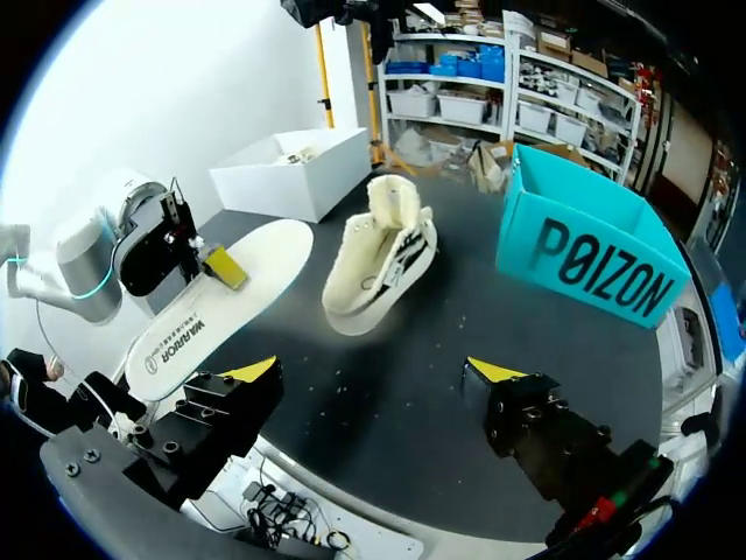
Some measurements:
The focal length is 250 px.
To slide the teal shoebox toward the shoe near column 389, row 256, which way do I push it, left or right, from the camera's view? left
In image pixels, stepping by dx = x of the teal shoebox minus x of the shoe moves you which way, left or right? right
